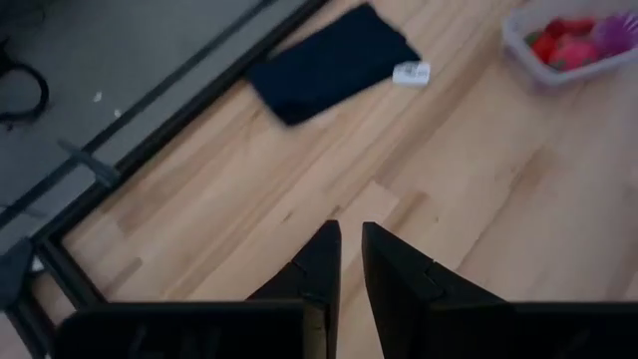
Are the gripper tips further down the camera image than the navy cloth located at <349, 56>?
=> Yes
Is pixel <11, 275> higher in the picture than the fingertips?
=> No
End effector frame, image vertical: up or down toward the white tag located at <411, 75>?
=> Up
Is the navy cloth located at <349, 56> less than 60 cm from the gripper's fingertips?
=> Yes
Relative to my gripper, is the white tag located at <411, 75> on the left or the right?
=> Right
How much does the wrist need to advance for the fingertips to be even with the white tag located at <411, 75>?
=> 39.0 cm
